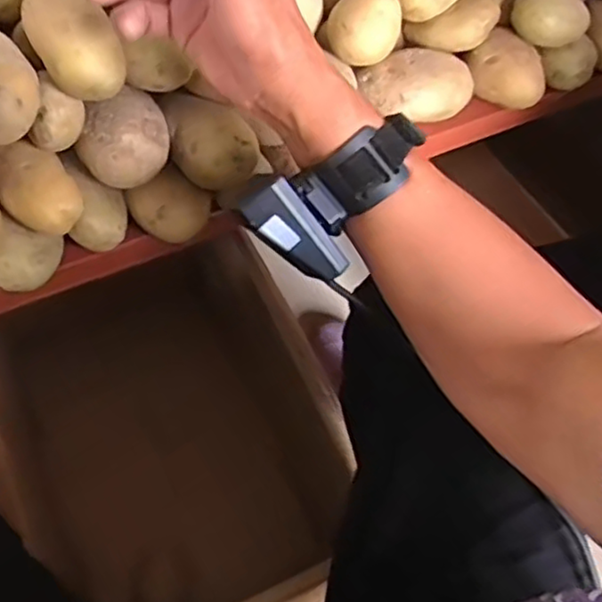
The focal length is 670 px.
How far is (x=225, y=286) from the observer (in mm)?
819

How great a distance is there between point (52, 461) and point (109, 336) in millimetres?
159

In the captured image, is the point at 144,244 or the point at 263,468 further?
the point at 263,468

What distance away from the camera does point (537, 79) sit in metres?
0.576

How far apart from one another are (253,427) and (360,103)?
53.4cm

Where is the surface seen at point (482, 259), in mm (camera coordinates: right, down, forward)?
(92, -23, 366)

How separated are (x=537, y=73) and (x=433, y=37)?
90 millimetres

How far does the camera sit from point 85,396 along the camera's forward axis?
0.807m

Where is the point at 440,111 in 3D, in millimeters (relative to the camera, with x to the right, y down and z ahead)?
(111, -155, 553)

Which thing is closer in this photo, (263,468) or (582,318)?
(582,318)

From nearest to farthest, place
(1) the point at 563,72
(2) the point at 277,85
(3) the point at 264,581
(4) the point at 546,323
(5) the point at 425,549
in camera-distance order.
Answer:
(2) the point at 277,85 → (4) the point at 546,323 → (5) the point at 425,549 → (1) the point at 563,72 → (3) the point at 264,581

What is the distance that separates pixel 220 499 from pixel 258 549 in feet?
0.225

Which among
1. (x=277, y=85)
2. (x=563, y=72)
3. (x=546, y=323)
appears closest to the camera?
(x=277, y=85)

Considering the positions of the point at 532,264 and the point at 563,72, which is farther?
the point at 563,72

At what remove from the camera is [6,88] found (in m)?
0.360

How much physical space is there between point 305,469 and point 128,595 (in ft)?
0.778

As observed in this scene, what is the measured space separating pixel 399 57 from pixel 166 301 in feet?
1.365

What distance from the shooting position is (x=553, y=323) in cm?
36.6

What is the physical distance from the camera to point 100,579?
0.761 meters

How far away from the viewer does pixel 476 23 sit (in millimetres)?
548

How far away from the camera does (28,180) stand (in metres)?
0.410

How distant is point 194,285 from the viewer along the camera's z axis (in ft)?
2.694

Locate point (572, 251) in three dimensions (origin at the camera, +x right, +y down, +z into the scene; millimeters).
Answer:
(204, -40, 546)
